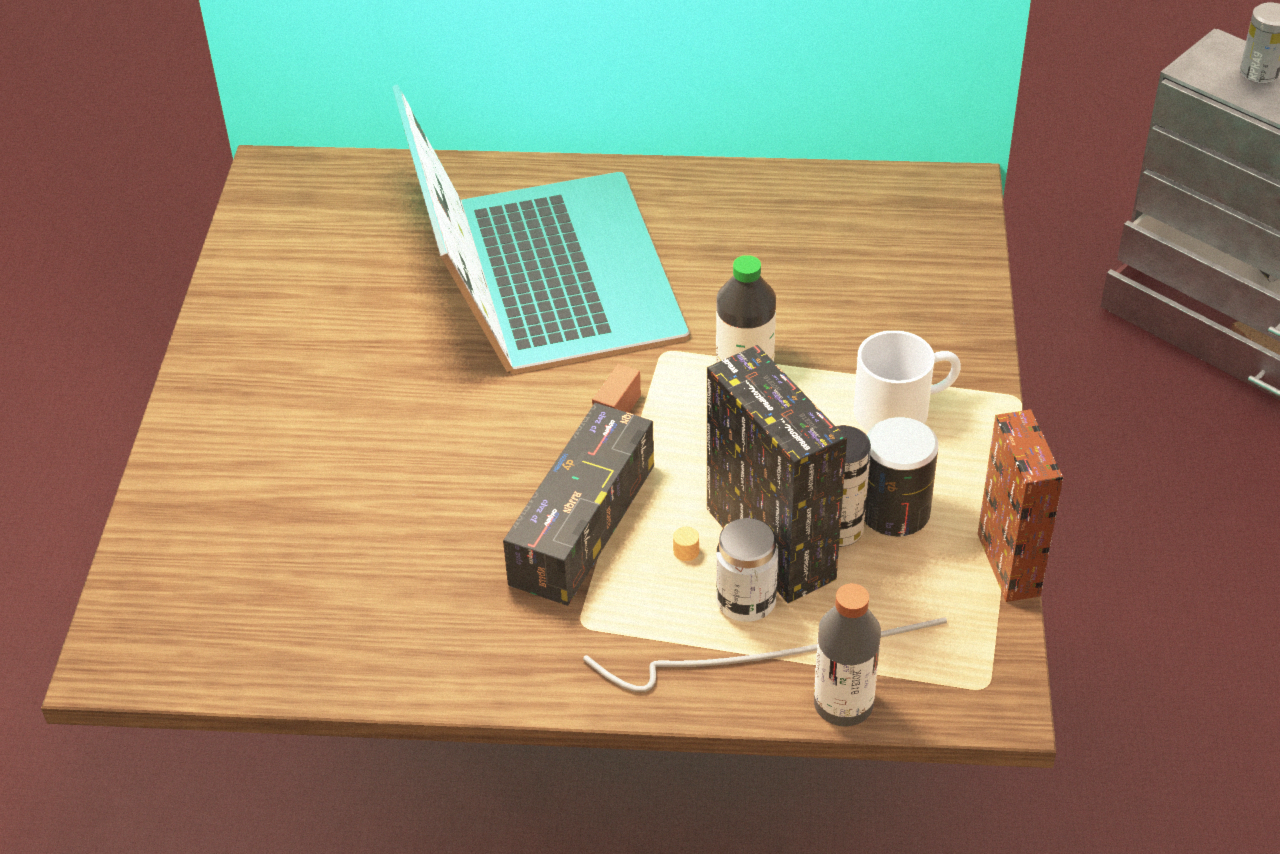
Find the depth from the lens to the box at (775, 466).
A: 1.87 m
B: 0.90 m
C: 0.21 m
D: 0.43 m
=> A
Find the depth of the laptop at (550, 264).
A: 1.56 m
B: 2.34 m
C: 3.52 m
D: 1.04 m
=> B
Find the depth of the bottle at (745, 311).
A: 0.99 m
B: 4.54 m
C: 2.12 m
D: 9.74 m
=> C
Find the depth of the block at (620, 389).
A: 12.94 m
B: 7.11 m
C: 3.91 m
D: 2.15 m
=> D
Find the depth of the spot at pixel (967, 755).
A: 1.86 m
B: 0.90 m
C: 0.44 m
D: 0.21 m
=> A
